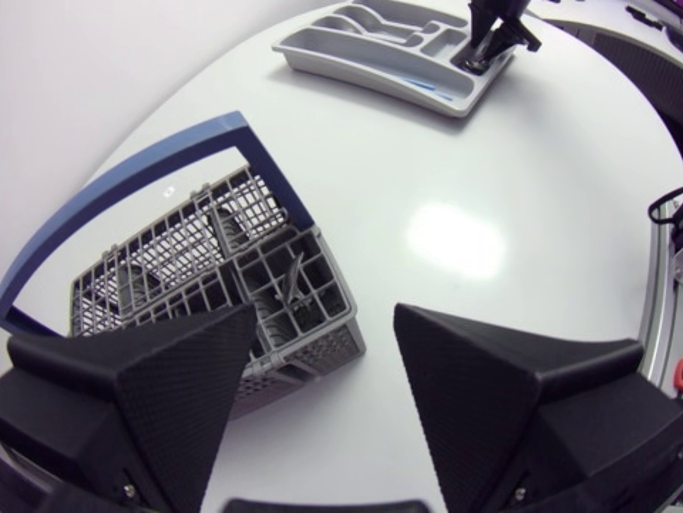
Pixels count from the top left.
Prompt: Q: distance between the blue handle seen at (141,164) and the spot at pixel (141,268) in cm?
Response: 12.9cm

Prompt: What's the distance to the blue handle seen at (141,164) from the camera position in cm?
Response: 11.5cm

Prompt: Who is nearer to the camera, the spot at pixel (187,459) or the spot at pixel (283,448)?
Response: The spot at pixel (187,459)

